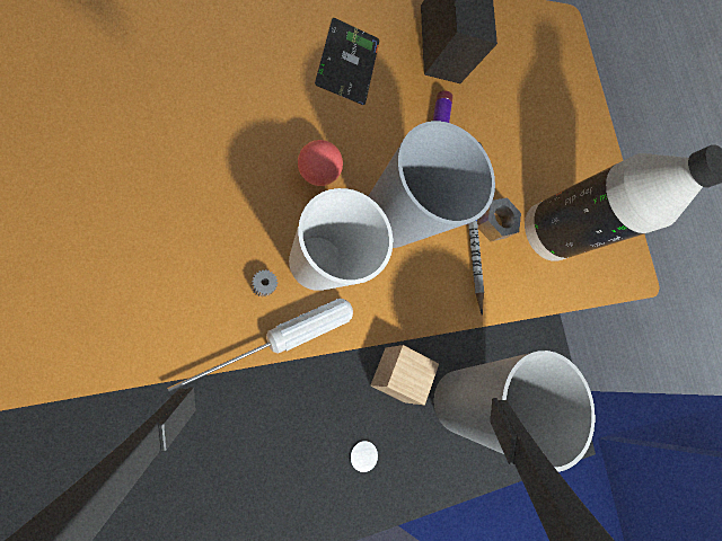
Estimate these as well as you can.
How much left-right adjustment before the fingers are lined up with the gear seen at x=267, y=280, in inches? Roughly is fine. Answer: left by 3 inches
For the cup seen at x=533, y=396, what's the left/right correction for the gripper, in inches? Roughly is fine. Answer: right by 6 inches
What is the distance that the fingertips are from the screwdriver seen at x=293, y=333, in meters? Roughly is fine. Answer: 0.21 meters
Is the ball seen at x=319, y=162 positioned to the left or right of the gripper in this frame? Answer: left
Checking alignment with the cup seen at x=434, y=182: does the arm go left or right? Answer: right
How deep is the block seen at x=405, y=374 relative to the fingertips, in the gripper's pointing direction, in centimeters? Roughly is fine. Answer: 20 centimeters
